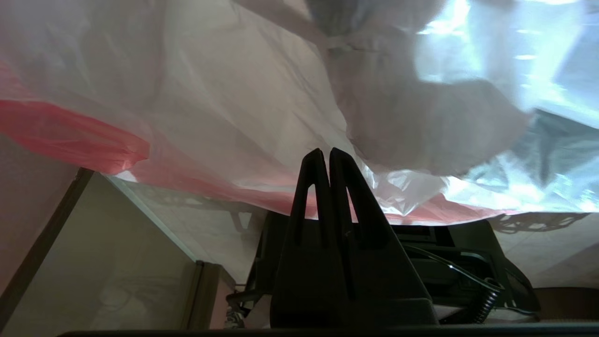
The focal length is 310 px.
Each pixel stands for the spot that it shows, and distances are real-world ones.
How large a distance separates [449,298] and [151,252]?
70.7 cm

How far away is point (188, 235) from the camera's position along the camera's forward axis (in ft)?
2.824

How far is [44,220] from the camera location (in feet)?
1.369

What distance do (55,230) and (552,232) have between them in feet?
3.315

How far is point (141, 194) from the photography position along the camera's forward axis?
70.4 cm

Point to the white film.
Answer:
(233, 94)

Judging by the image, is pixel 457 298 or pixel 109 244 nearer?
pixel 457 298

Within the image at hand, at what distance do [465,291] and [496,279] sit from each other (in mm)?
52

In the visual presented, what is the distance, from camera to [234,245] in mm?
861

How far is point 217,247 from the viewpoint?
2.917ft

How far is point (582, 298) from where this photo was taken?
93.4 cm

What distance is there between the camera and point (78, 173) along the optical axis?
470mm

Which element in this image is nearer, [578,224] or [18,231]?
[18,231]

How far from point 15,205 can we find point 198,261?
2.145 ft

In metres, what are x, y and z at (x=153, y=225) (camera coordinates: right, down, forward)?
(-0.385, 0.139, 0.805)

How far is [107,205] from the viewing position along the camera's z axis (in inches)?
26.23

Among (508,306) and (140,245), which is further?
(140,245)

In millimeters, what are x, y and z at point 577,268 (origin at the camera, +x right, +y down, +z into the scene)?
(786, 271, 850)
